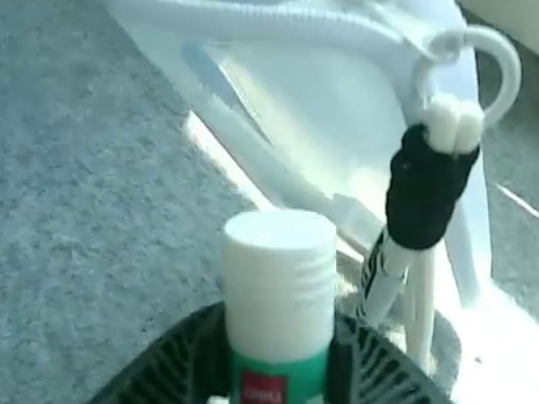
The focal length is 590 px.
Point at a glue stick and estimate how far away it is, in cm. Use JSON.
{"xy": [287, 354], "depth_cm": 11.0}
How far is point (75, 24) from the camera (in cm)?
40.4
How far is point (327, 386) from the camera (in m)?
0.117
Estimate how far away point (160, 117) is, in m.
0.363
